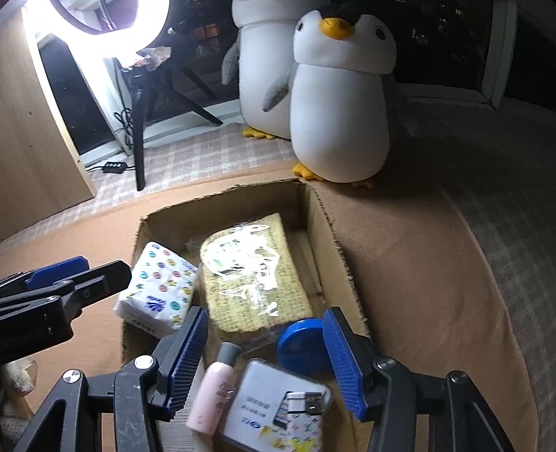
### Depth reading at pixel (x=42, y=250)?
Around 33 cm

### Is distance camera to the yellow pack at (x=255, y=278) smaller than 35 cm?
Yep

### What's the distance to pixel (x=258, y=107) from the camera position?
Around 36 cm

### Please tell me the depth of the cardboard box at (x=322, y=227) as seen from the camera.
Around 22 cm

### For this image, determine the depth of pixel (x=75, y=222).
Around 35 cm

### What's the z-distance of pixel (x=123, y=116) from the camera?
Around 37 cm

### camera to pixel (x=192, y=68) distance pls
Around 40 cm

